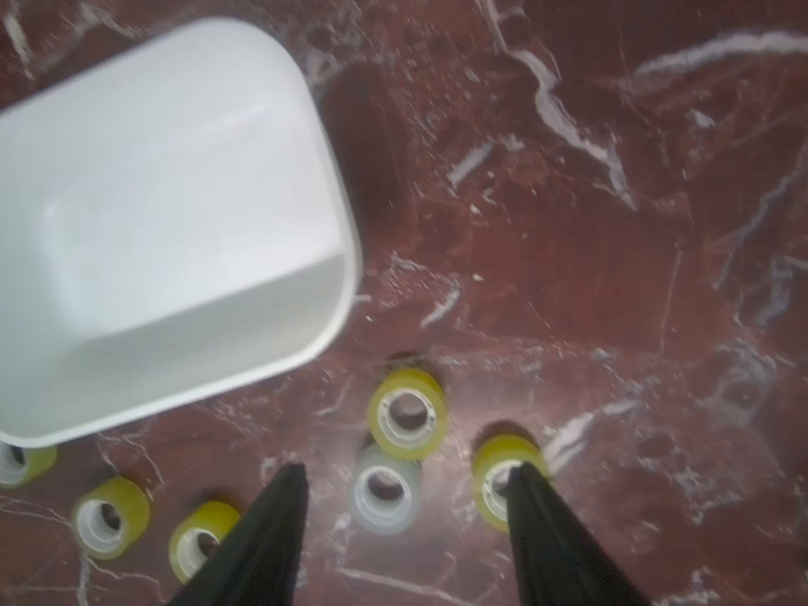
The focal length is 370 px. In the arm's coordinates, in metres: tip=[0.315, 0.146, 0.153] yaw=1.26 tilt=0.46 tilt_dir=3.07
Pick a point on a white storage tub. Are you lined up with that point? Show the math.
White storage tub: pixel (133, 242)
Where the gripper would land: (433, 351)
Offset right in the picture ≈ -0.209 m
Offset up in the picture ≈ 0.066 m
Picture right, in the arm's axes = (cos(yaw), sin(yaw)) = (cos(1.26), sin(1.26)) = (0.306, 0.952)
Picture up, in the arm's axes = (-sin(yaw), cos(yaw)) = (-0.952, 0.306)
Move = offset right * picture right + offset up * picture up = -0.209 * (0.306, 0.952) + 0.066 * (-0.952, 0.306) = (-0.127, -0.179) m
Target = tip + move = (0.315, 0.146) + (-0.127, -0.179) = (0.188, -0.033) m
Distance to move = sqrt((-0.127)^2 + (-0.179)^2) = 0.219 m
Lined up (within 0.02 m)? 0.219 >= 0.02, so no
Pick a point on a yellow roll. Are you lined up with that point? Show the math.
Yellow roll: pixel (214, 517)
Where the gripper would land: (433, 351)
Offset right in the picture ≈ -0.150 m
Offset up in the picture ≈ -0.110 m
Picture right, in the arm's axes = (cos(yaw), sin(yaw)) = (cos(1.26), sin(1.26)) = (0.306, 0.952)
Picture up, in the arm's axes = (-sin(yaw), cos(yaw)) = (-0.952, 0.306)
Move = offset right * picture right + offset up * picture up = -0.150 * (0.306, 0.952) + (-0.110) * (-0.952, 0.306) = (0.059, -0.176) m
Target = tip + move = (0.315, 0.146) + (0.059, -0.176) = (0.374, -0.030) m
Distance to move = sqrt(0.059^2 + (-0.176)^2) = 0.186 m
Lined up (within 0.02 m)? 0.186 >= 0.02, so no
